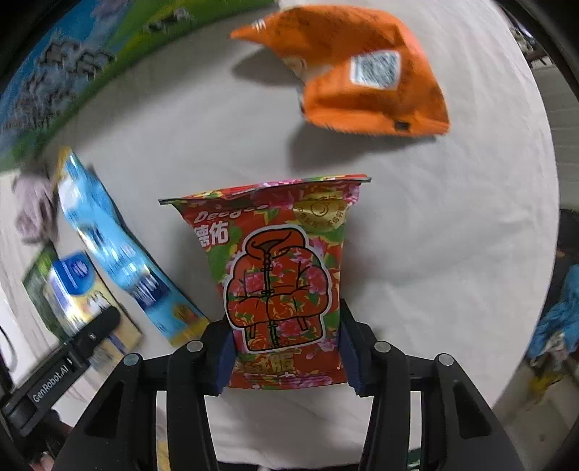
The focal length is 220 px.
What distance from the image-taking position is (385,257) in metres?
0.123

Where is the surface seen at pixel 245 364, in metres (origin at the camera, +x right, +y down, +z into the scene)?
(-0.021, 0.059, 0.098)

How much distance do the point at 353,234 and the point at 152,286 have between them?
13.0cm

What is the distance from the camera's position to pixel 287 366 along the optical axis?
0.098 meters

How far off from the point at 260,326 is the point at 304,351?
25 mm

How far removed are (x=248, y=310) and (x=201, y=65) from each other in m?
0.154

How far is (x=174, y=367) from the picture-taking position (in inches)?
2.44

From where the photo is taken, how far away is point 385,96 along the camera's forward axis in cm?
7.9

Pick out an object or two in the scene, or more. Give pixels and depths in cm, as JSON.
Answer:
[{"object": "red pouch", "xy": [279, 279], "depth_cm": 9.1}]

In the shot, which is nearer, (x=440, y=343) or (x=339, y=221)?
(x=339, y=221)

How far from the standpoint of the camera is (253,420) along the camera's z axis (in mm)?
174

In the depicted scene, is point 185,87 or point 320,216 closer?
point 320,216

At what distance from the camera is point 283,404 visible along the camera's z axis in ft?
0.531

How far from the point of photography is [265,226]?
87 millimetres

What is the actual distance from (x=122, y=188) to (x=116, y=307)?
95 mm

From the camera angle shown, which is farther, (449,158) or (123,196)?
(123,196)

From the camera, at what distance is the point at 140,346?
16.5 centimetres

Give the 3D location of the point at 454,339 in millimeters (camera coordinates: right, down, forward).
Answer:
(135, 77, 133)
